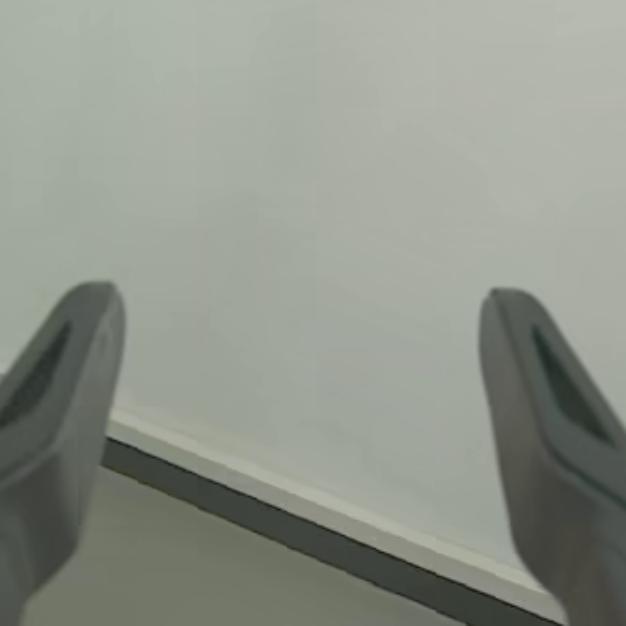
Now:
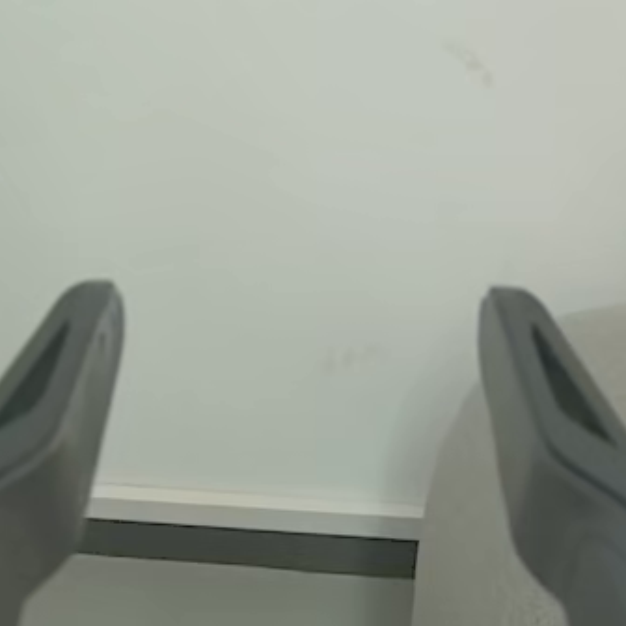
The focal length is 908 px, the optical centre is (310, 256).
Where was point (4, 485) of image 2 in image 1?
on the gripper
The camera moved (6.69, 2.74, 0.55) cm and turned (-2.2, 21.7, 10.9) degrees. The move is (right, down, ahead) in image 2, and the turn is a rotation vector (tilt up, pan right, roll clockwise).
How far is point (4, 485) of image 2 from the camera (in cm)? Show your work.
Match in image 1: it moves with the camera, so can't triangulate
Depth by eye ≈ 7.9 cm
